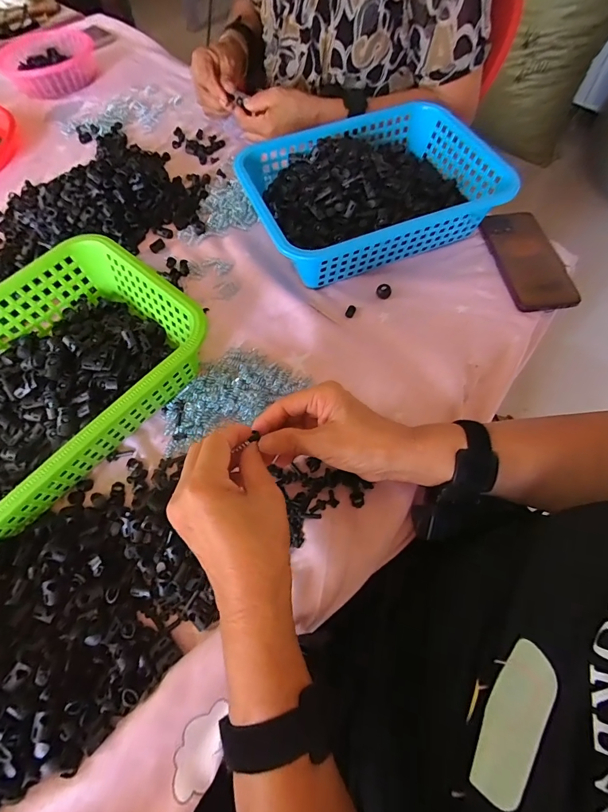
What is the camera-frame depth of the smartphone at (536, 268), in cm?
49.1
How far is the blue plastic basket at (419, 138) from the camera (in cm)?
49.0
